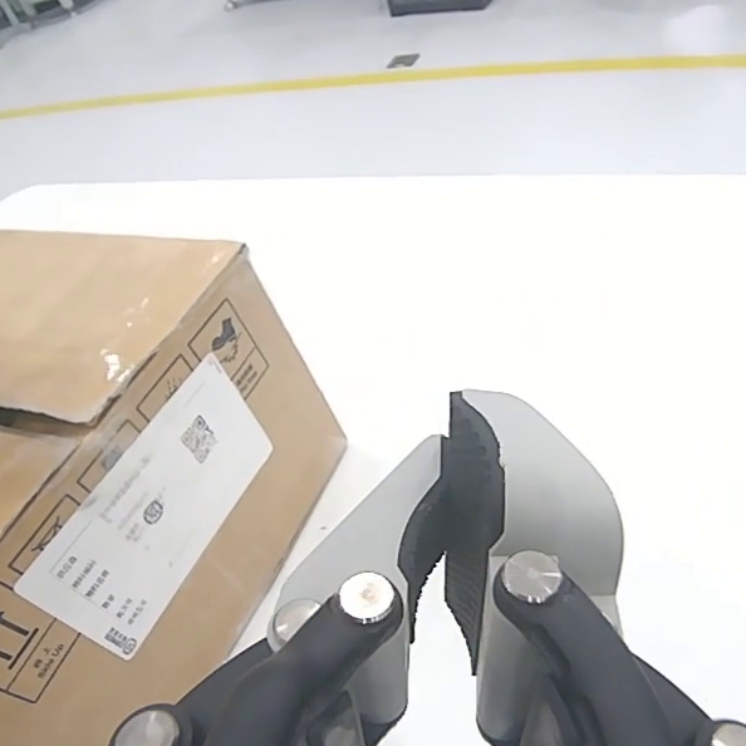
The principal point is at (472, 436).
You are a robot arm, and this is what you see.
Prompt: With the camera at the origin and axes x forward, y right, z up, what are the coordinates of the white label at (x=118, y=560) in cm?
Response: (26.7, -14.8, -4.9)

